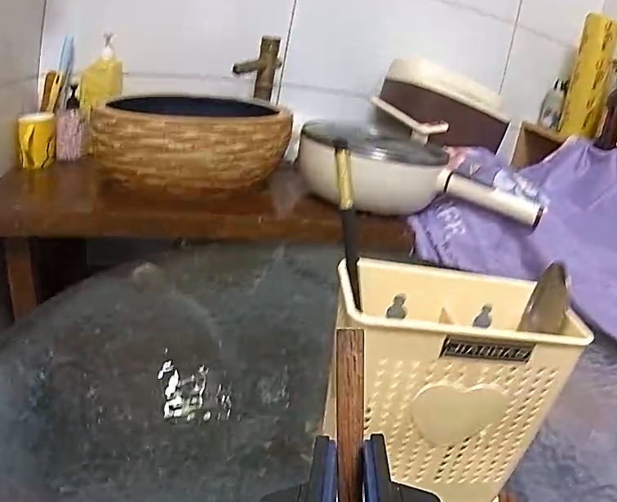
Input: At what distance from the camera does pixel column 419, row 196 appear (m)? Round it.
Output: The depth is 0.87 m.
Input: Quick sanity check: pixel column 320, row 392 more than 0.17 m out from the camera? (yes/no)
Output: yes
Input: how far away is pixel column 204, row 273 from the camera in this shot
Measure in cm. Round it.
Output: Roughly 61 cm from the viewpoint.
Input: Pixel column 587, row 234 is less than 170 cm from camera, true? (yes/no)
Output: yes
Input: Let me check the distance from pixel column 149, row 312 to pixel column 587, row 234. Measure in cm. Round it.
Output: Estimated: 82 cm.
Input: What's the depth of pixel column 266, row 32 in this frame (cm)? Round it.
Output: About 111 cm.
